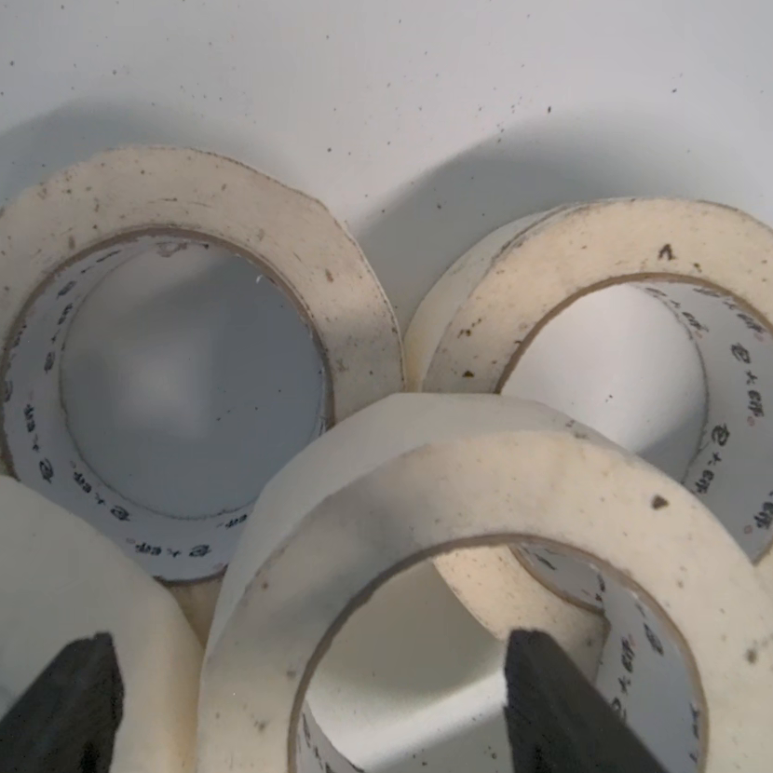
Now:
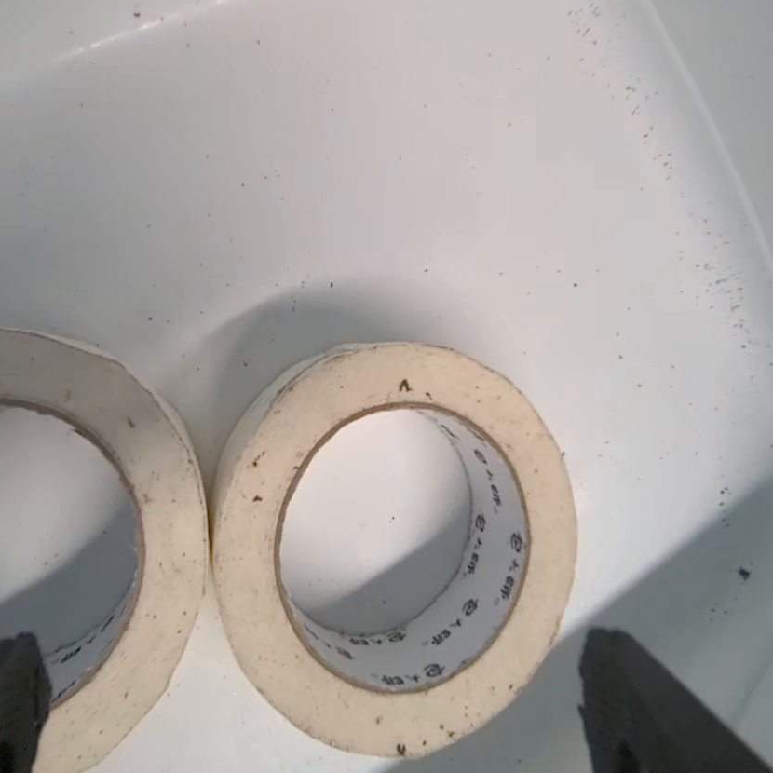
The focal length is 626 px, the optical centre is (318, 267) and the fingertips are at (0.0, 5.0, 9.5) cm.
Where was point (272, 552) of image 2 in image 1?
[483, 441]
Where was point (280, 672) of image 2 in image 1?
[480, 573]
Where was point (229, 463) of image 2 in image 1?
[428, 332]
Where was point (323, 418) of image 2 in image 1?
[557, 284]
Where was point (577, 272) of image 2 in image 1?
out of view
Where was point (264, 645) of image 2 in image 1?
[474, 544]
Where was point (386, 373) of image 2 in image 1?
[644, 235]
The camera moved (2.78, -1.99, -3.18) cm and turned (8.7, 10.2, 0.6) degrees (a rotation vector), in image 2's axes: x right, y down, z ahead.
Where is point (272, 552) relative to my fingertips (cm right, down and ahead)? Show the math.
Same point in image 1: (483, 441)
Lens distortion: small
Corrected for the turn = (483, 441) rotated by (-8.7, -10.2, -0.6) degrees = (376, 540)
Shift in x = 376 − 272 = 104 px
Pixels from centre = 376 − 318 = 58 px
Depth = (focal length × move right − pixels from centre × move ahead) ÷ shift = (626 × 2.78 − 58 × (-3.18)) ÷ 104 = (1740.28 − (-184.44)) ÷ 104 = 1924.72 ÷ 104 = 18.5 cm
Right of the camera ≈ -1.4 cm
Down from the camera ≈ 7.9 cm
From the fingertips = (right, down, depth) − fingertips = (-1.4, 7.9, 18.5) − (0.0, 5.0, 9.5) = (-1.4, 2.9, 9.0) cm
Would closing now pinch that exact spot? no
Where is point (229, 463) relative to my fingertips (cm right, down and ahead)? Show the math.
Same point in image 1: (428, 332)
Lens distortion: small
Corrected for the turn = (428, 332) rotated by (-8.7, -10.2, -0.6) degrees = (318, 428)
Shift in x = 318 − 229 = 89 px
Pixels from centre = 318 − 318 = 0 px
Depth = (focal length × move right − pixels from centre × move ahead) ÷ shift = (626 × 2.78 − 0 × (-3.18)) ÷ 89 = (1740.28 − 0) ÷ 89 = 1740.28 ÷ 89 = 19.6 cm
Right of the camera ≈ -2.8 cm
Down from the camera ≈ 5.7 cm
From the fingertips = (right, down, depth) − fingertips = (-2.8, 5.7, 19.6) − (0.0, 5.0, 9.5) = (-2.8, 0.7, 10.1) cm
Would closing now pinch that exact spot? no
